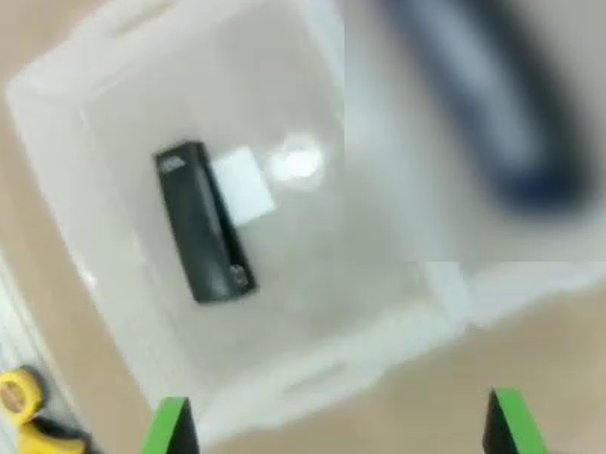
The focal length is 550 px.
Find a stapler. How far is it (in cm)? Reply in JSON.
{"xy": [205, 241], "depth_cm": 35.8}
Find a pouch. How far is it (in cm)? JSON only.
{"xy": [489, 74], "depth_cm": 37.4}
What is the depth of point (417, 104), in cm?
38.2
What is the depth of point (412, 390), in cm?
41.0
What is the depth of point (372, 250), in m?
0.40
